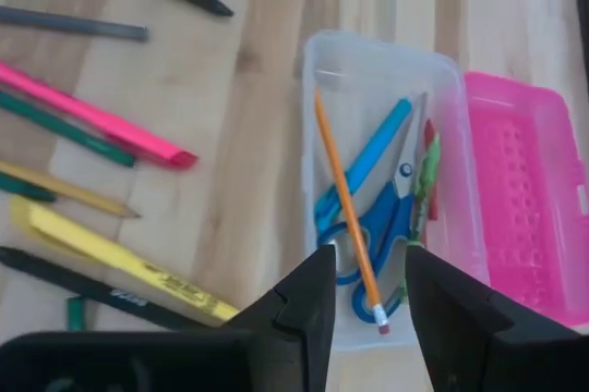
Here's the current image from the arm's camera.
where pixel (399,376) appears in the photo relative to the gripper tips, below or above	below
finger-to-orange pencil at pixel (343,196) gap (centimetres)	13.7
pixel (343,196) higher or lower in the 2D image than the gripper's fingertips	higher
